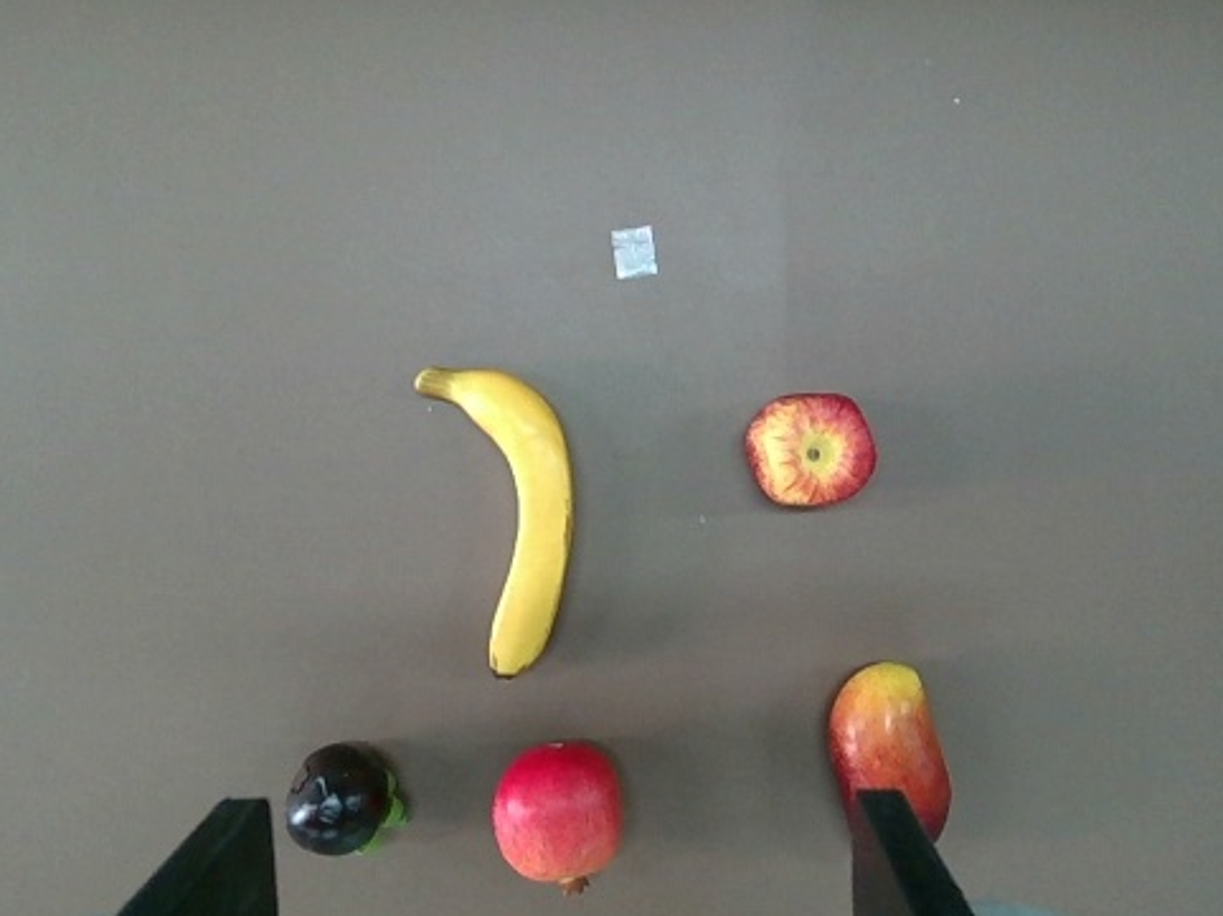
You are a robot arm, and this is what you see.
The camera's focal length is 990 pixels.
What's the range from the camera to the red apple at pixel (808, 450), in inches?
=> About 21.6in
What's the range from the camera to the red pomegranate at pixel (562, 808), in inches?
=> About 21.9in
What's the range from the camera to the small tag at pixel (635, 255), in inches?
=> About 23.6in
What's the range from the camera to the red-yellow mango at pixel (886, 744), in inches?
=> About 22.1in
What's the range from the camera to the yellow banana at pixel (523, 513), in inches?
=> About 22.8in
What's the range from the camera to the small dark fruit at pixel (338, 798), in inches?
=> About 22.4in
